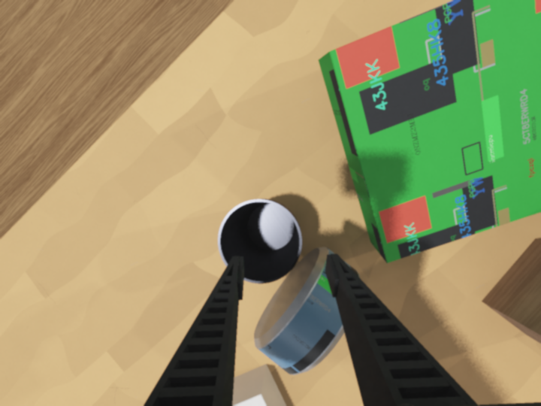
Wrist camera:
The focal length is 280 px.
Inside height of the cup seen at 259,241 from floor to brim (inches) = 3.0
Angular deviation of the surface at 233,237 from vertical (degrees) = 2
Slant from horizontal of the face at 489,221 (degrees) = 19
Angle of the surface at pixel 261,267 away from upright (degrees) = 2
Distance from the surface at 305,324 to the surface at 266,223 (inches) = 3.9
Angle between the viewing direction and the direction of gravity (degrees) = 5
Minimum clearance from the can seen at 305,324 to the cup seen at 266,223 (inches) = 0.5
